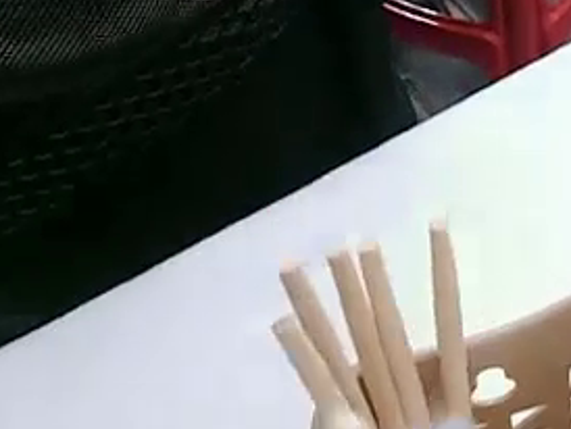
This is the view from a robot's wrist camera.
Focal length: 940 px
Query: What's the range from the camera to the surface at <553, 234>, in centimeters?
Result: 40.4 centimeters from the camera.
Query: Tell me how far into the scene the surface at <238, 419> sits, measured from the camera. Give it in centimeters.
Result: About 39.1 centimeters.
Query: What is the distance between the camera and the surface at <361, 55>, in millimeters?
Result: It's roughly 745 millimeters from the lens.
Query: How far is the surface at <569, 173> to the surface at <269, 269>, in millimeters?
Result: They're about 144 millimeters apart.
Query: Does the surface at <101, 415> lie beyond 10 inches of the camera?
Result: yes
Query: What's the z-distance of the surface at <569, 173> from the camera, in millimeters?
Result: About 421 millimeters.
